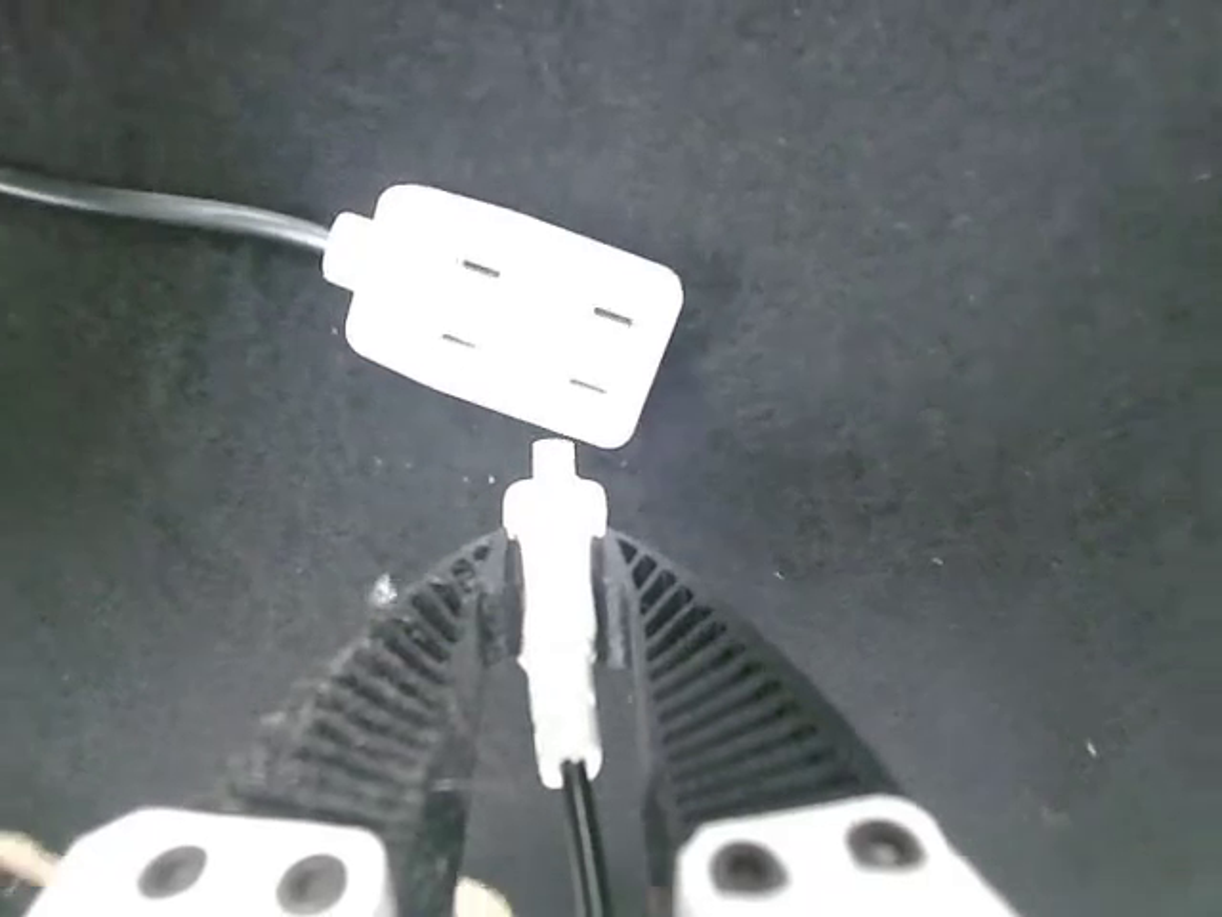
How long is the white plug near x=520, y=316 in reality?

Approx. 58 mm

Tell me if the white plug near x=520, y=316 would slide into a 20 mm opening without touching the sides. Write 1 for yes and 0 for no.

0

what depth is the white plug near x=520, y=316 at

Approx. 135 mm

